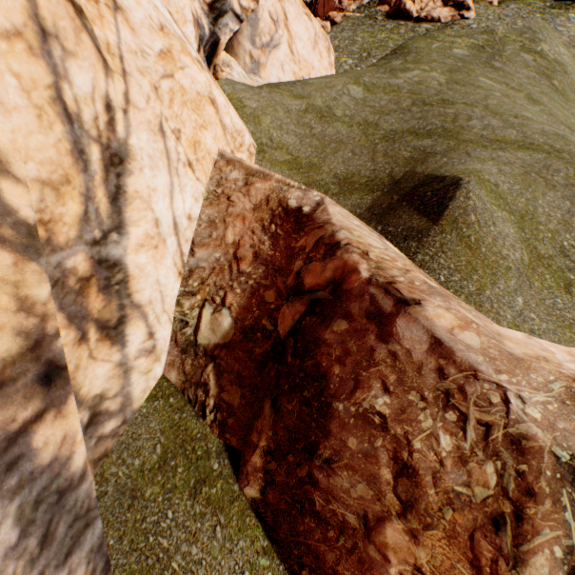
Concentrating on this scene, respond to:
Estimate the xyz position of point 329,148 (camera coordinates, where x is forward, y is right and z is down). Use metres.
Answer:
(10.63, 1.48, -4.83)

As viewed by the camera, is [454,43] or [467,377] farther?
[454,43]

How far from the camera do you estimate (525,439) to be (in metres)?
3.15

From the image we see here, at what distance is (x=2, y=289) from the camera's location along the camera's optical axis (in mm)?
2475

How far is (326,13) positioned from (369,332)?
235 feet

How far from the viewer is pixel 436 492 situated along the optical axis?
317 cm

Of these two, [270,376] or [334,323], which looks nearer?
[334,323]

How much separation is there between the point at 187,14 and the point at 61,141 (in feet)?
31.1

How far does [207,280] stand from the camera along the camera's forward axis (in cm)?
627

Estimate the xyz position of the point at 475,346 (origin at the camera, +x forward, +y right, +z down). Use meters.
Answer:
(3.70, 2.29, 0.73)

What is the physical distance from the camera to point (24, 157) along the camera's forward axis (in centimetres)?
331

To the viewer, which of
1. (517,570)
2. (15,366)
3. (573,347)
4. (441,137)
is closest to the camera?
(15,366)

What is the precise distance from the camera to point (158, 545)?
3860 millimetres

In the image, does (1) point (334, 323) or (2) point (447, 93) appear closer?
(1) point (334, 323)

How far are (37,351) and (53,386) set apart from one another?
0.36m

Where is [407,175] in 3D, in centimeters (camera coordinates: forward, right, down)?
(840, 333, -309)

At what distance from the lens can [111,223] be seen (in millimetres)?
4831

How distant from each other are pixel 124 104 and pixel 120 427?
207 inches

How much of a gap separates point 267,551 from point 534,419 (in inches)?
135

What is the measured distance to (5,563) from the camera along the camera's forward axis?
219 centimetres

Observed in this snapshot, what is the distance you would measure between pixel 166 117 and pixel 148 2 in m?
2.44

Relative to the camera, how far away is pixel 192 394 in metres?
5.15

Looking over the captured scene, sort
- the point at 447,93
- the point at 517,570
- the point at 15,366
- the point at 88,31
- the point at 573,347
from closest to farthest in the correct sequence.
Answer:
the point at 15,366 → the point at 517,570 → the point at 88,31 → the point at 573,347 → the point at 447,93
